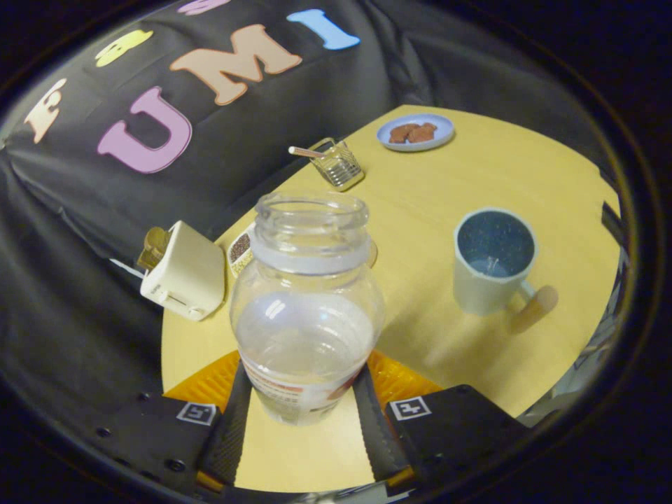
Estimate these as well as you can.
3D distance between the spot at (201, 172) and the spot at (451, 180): 701 millimetres
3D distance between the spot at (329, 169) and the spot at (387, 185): 123 millimetres
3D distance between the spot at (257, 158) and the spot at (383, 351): 724 millimetres
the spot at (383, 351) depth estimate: 242 millimetres
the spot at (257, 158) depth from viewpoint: 674 millimetres
